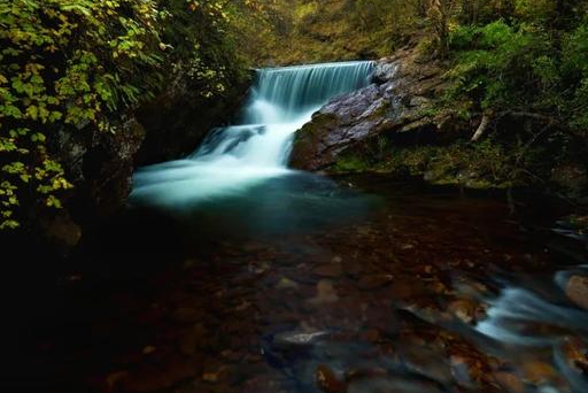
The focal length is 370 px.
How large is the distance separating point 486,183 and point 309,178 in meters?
3.96

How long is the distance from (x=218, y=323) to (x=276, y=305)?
2.08 feet

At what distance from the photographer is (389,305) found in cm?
385

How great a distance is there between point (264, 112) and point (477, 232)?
33.8ft

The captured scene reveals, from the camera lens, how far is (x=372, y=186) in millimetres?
8450

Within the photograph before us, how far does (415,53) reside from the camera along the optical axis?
11503 mm

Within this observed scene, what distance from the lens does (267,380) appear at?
2876 millimetres

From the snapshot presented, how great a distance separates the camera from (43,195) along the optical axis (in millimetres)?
3885

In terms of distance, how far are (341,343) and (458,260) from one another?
7.24ft

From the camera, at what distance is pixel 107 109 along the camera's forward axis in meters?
5.41

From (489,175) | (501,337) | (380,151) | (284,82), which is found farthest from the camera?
(284,82)

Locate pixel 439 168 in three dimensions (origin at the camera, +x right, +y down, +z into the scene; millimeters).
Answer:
(3307, -650, 8692)

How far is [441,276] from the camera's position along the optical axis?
4.35m

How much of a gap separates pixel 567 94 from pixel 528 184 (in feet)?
5.75

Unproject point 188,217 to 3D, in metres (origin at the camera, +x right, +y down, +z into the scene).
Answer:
(-1.95, 0.39, 6.72)

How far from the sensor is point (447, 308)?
3749 mm

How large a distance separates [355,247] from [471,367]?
2.36m

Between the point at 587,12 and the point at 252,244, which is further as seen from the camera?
the point at 587,12

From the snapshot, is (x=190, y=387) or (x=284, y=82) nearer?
(x=190, y=387)

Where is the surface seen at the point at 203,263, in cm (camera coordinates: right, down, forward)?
(-119, 87, 477)

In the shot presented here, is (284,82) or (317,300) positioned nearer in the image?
(317,300)

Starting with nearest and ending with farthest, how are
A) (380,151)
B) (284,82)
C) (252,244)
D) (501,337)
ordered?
(501,337) → (252,244) → (380,151) → (284,82)

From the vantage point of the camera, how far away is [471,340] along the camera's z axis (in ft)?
10.9
